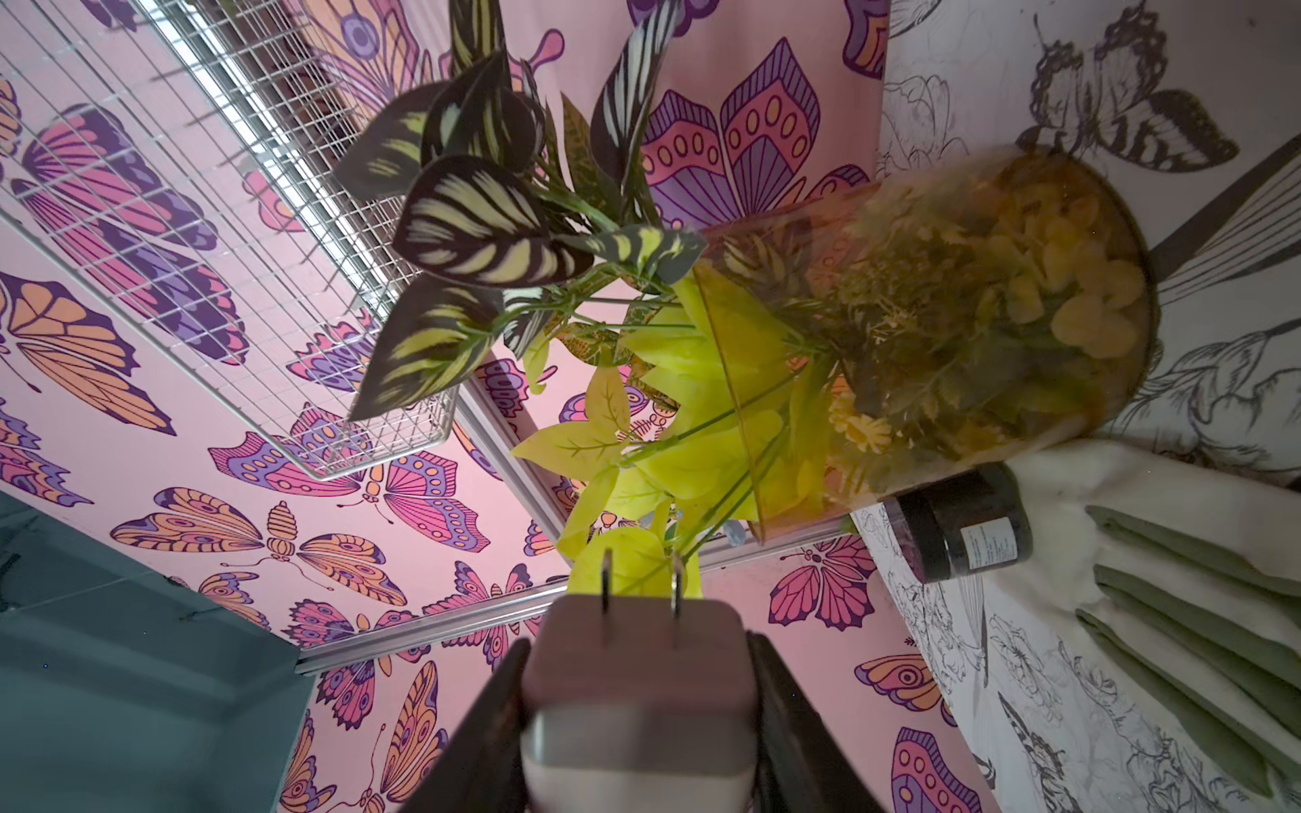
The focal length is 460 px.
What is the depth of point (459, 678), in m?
0.74
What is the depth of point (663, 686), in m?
0.07
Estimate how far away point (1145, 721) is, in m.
0.23
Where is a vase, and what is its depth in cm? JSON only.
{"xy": [932, 311], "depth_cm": 18.8}
